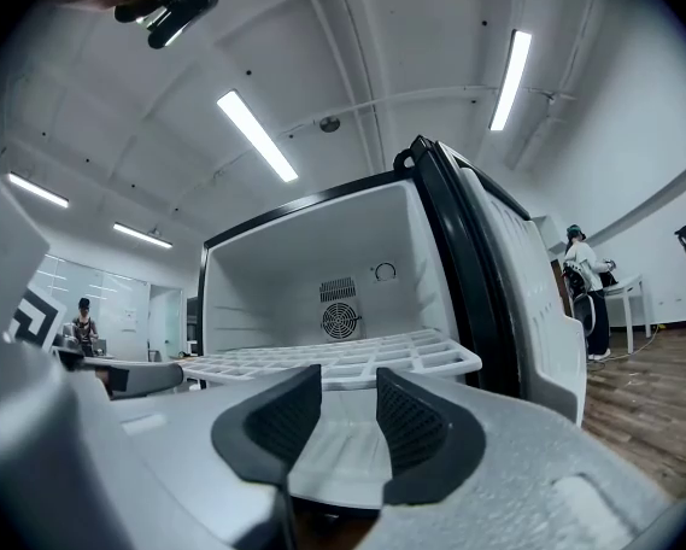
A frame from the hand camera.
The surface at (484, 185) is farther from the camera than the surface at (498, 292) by ninety millimetres.
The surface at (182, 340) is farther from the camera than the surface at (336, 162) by nine hundred eighty-eight millimetres.
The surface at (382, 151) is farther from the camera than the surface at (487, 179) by one thousand nine hundred eighty-four millimetres.
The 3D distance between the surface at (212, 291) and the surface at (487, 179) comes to four hundred ninety-four millimetres.
